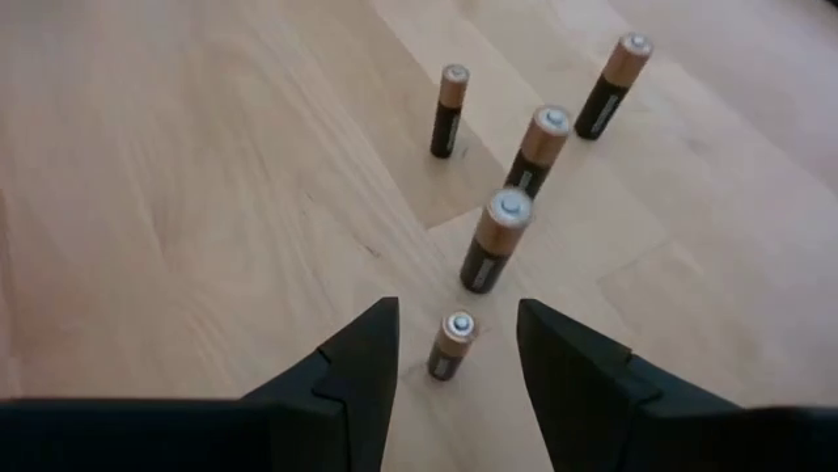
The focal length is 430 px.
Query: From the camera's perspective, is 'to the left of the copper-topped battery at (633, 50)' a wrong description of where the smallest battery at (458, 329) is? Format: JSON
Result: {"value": "no"}
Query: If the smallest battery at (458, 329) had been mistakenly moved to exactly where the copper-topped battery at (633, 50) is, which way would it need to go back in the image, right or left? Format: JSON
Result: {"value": "left"}
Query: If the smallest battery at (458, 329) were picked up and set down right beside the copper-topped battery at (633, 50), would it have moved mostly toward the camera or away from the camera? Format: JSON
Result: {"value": "away from the camera"}
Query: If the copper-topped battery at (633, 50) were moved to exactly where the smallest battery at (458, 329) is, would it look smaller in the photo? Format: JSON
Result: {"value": "no"}
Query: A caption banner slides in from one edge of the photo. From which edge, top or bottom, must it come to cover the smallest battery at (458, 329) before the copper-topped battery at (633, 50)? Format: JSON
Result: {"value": "bottom"}
